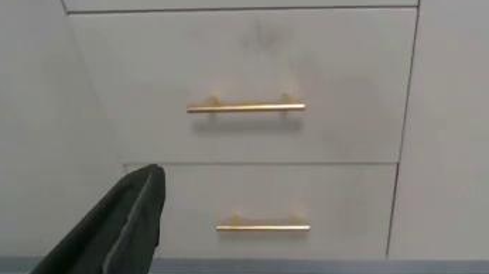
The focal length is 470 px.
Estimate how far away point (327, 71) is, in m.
0.583
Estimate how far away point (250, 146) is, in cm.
66.6
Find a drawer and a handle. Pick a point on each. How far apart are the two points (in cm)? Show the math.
Drawer: pixel (325, 57), depth: about 56.9 cm
Handle: pixel (287, 106), depth: about 60.5 cm
Gap across the image: about 7.3 cm
Depth gap = 60.5 - 56.9 = 3.6 cm
Straight-line distance = sqrt(gap across the image^2 + depth gap^2) = sqrt(7.3^2 + 3.6^2) = 8.1 cm
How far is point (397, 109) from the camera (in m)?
0.621
